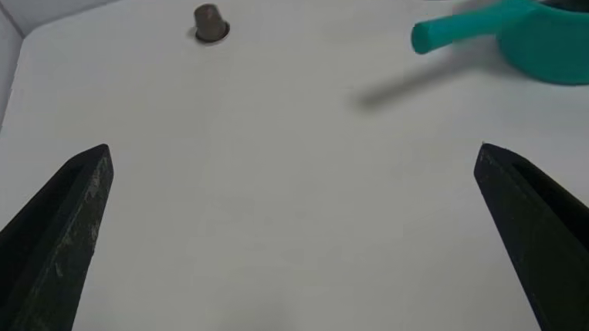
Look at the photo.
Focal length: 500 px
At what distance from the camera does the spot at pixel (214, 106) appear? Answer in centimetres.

~42.3 cm

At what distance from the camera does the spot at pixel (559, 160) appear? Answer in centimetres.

~33.0 cm

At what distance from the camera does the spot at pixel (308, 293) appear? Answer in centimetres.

~30.6 cm

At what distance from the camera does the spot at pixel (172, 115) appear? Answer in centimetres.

~42.4 cm

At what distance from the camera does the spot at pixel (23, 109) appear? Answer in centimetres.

~47.3 cm

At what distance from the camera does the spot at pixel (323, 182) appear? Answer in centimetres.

~35.4 cm

